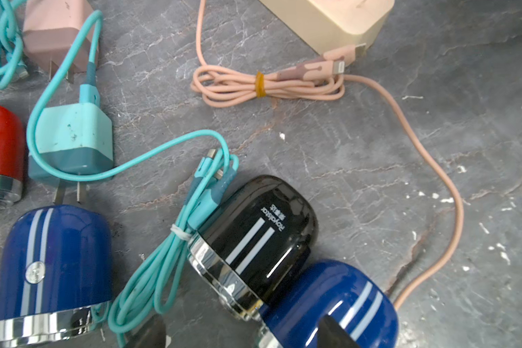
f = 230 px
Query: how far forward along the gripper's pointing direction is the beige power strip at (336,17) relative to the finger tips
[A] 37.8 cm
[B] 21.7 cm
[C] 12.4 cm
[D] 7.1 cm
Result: C
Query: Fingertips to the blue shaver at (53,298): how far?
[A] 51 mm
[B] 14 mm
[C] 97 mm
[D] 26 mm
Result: C
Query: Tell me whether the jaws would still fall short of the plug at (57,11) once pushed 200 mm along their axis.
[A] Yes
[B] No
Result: B
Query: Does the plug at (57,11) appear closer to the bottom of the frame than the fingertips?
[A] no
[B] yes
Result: A
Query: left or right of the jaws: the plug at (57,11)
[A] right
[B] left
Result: B
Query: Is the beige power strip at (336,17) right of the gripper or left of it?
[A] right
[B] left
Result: A
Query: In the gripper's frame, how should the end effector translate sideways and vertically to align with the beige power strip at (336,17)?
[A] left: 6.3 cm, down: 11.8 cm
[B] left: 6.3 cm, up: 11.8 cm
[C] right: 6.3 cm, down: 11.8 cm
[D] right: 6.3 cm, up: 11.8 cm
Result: D
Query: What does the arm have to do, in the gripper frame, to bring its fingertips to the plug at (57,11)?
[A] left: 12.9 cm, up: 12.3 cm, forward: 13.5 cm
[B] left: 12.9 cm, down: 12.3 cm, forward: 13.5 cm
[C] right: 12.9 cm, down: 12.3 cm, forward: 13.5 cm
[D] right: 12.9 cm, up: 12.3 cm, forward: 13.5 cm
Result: A
